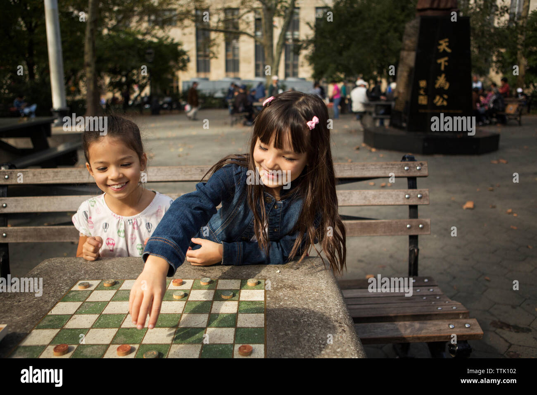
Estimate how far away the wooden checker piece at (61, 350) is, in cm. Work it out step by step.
Endpoints: (53, 350), (68, 350)
Actual span ≈ 4.2 cm
Span in the image = 68 − 53 = 15 px
Focal length ≈ 460 px
Distance from the camera = focal length × actual span / span in the image = 460 × 4.2 / 15 = 128.8 cm
